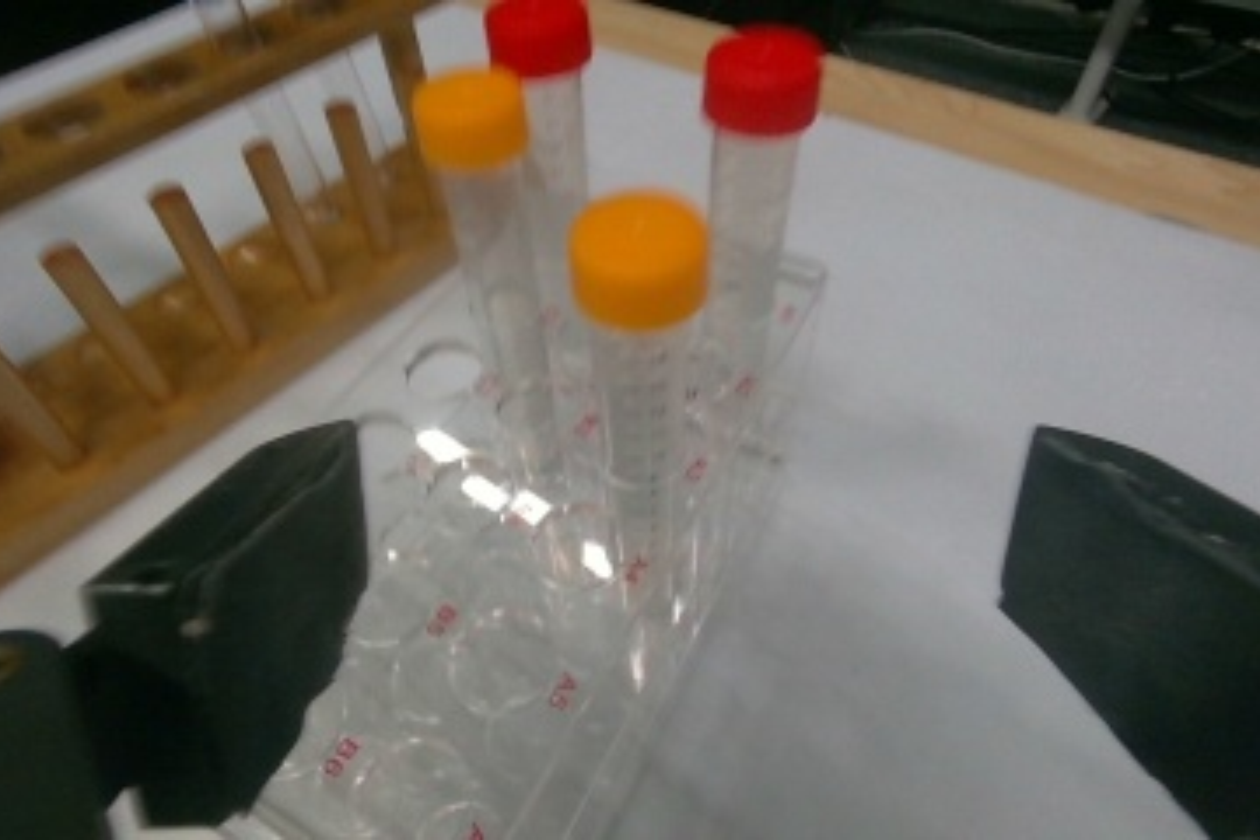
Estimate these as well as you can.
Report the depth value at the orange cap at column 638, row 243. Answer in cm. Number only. 10.8
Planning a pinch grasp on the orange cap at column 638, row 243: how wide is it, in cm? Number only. 1.9
